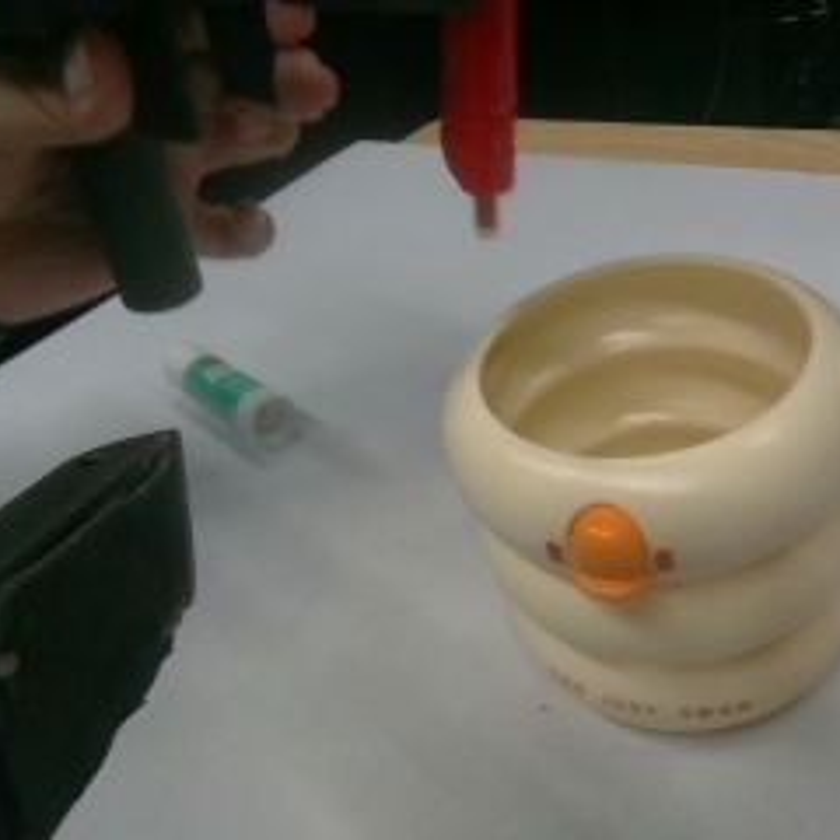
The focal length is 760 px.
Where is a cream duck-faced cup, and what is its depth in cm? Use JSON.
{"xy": [663, 474], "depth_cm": 15.0}
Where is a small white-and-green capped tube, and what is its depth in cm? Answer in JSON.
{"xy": [239, 400], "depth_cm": 35.4}
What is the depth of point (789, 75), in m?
1.679
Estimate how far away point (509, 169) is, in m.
0.155
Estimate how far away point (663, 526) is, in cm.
15.0
